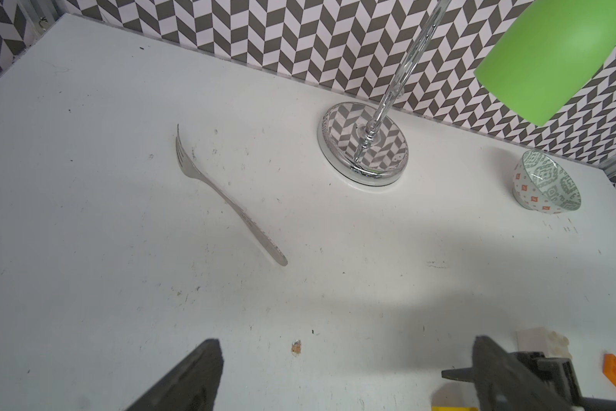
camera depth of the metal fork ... 28.7 cm.
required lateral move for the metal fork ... Left.
